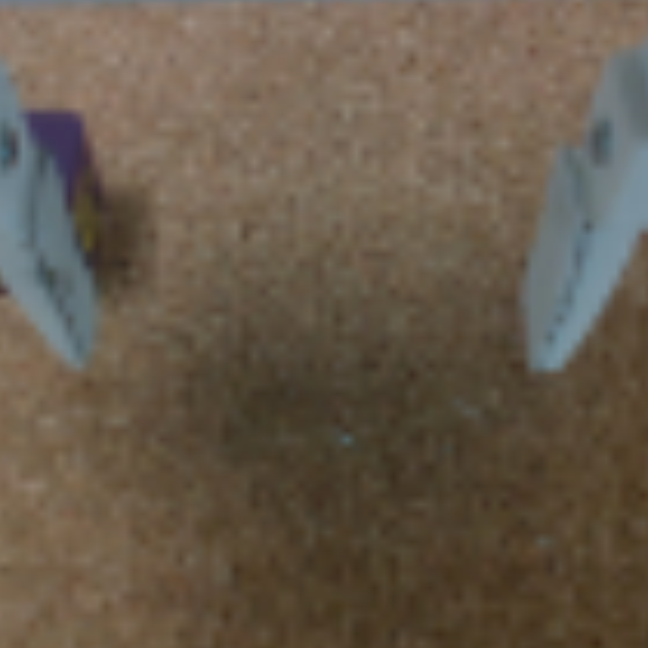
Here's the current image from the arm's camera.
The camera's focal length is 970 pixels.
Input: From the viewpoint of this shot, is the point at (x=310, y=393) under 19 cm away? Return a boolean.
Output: false
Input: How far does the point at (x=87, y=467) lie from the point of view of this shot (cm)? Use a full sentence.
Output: In this image, the depth of the point at (x=87, y=467) is roughly 23.7 cm.
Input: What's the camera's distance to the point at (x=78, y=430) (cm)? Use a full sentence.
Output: From the viewpoint of this photo, the point at (x=78, y=430) is 24.2 cm away.
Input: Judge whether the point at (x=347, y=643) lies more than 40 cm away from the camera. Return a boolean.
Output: false
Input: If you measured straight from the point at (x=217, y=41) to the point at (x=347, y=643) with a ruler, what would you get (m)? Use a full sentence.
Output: A straight line from the point at (x=217, y=41) to the point at (x=347, y=643) would be 0.182 m long.
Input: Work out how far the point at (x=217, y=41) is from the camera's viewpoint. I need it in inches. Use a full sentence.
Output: The distance between the lens and the point at (x=217, y=41) is 11.8 in.
